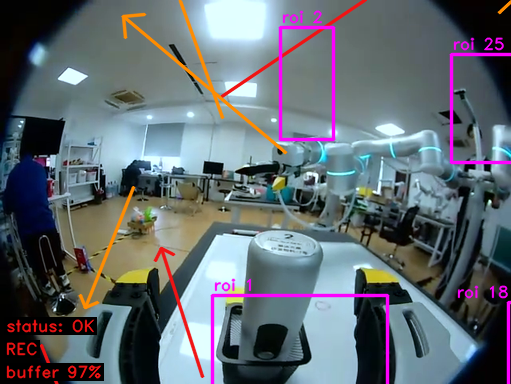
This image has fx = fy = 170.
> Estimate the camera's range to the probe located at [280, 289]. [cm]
8
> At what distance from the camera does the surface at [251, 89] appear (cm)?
278
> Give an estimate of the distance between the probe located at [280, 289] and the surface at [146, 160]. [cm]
602
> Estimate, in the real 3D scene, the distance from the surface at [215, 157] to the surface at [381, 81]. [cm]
461
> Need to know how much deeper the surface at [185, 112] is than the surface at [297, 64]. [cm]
203
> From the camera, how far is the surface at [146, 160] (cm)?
460
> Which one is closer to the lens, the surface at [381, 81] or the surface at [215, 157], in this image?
surface at [381, 81]
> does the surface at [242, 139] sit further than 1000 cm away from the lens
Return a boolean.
false
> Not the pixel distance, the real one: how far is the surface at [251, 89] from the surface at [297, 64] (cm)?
121
